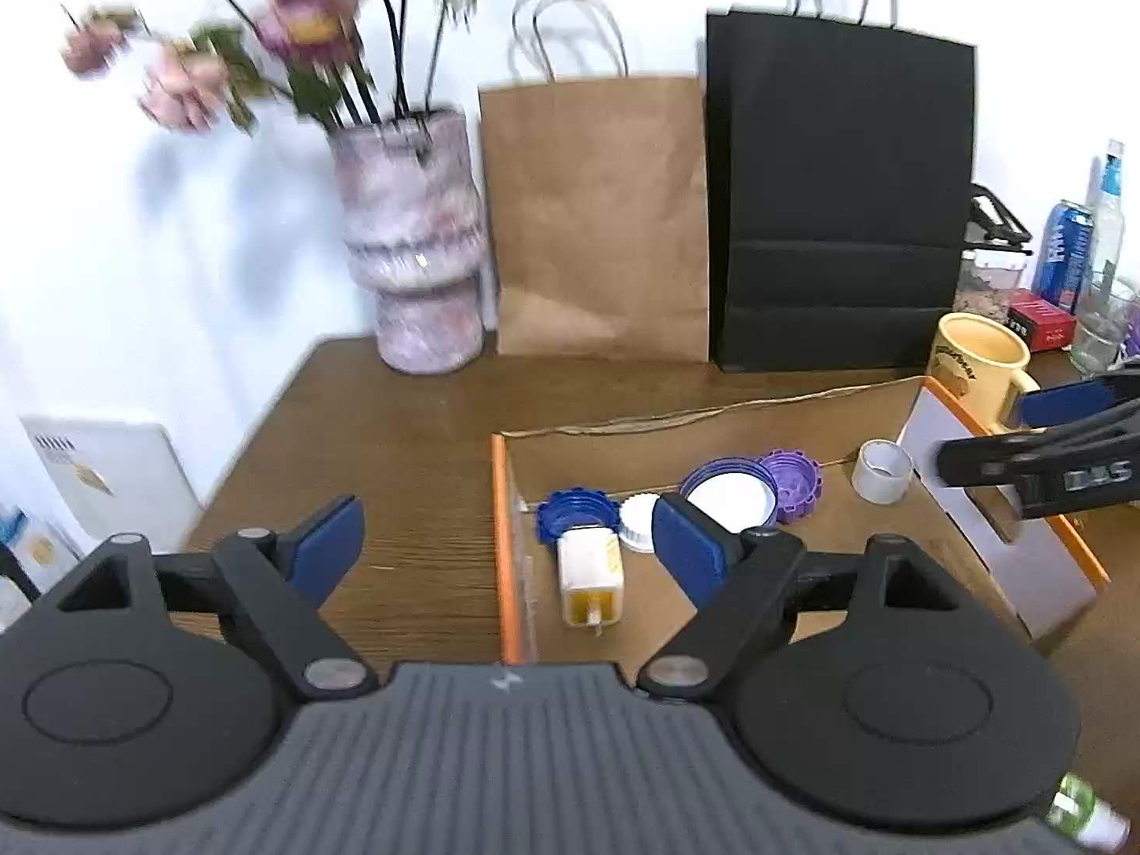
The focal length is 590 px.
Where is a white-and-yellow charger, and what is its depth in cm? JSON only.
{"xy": [591, 577], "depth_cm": 29.2}
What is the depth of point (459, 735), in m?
0.049
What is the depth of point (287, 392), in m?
0.557
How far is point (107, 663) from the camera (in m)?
0.051
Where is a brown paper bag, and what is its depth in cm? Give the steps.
Location: (599, 212)
Opposite edges: (491, 227), (706, 218)
Apparent size = √((706 − 491)² + (227 − 218)²) = 215 px
True size ≈ 20.2 cm
Depth = focal length × true size / apparent size = 590 × 20.2 / 215 = 55.4 cm
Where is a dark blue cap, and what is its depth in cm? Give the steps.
Location: (576, 508)
Opposite edges: (536, 523), (619, 505)
Apparent size = √((619 − 536)² + (523 − 505)²) = 85 px
True size ≈ 5.5 cm
Depth = focal length × true size / apparent size = 590 × 5.5 / 85 = 38.2 cm
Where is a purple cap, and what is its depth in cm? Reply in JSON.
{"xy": [792, 479], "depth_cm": 35.5}
